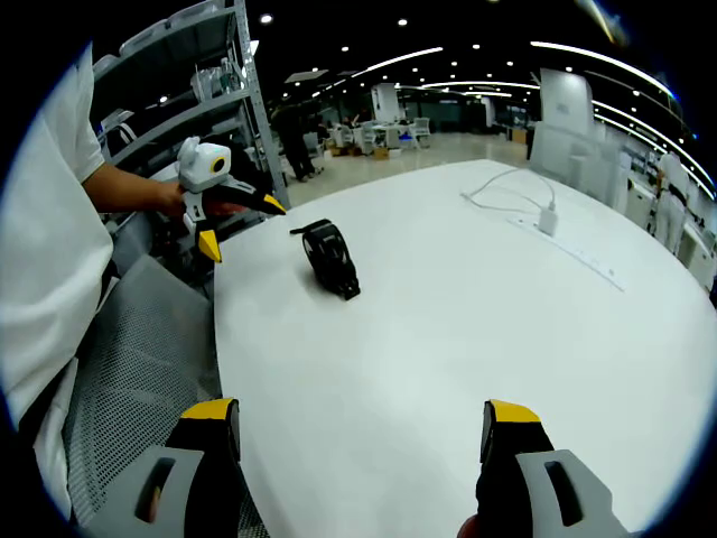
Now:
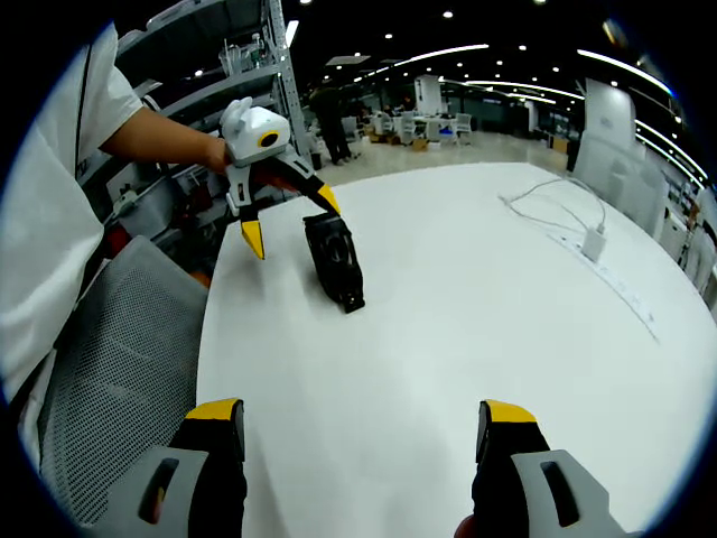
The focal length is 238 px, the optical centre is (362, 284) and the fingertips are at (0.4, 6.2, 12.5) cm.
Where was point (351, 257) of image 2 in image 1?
[345, 254]
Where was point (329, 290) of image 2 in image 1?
[328, 284]
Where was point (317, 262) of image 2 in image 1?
[314, 263]
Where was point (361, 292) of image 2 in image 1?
[357, 281]
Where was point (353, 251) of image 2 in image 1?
[346, 249]
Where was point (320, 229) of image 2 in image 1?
[317, 233]
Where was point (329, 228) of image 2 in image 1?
[325, 232]
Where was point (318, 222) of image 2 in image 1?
[314, 229]
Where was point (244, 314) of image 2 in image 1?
[252, 317]
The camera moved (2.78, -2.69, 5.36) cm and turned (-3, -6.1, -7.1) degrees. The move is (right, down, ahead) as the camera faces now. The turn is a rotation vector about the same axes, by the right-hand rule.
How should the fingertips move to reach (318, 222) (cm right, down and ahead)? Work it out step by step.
In image 1: (314, 229)
Lens distortion: small
Without the rotation = (314, 229) rotated by (3, 6.1, 7.1) degrees = (347, 213)
Parallax in x = 347 − 318 = 29 px
Pixels from centre = 347 − 362 = -15 px
Depth = (focal length × move right − pixels from centre × move ahead) ÷ parallax = (238 × 2.78 − (-15) × 5.36) ÷ 29 = (661.64 − (-80.4)) ÷ 29 = 742.04 ÷ 29 = 25.6 cm
Right of the camera ≈ -4.9 cm
Down from the camera ≈ -7.0 cm
From the fingertips = (right, down, depth) − fingertips = (-4.9, -7.0, 25.6) − (0.4, 6.2, 12.5) = (-5.3, -13.2, 13.1) cm
Is that point where the fingertips would close? no
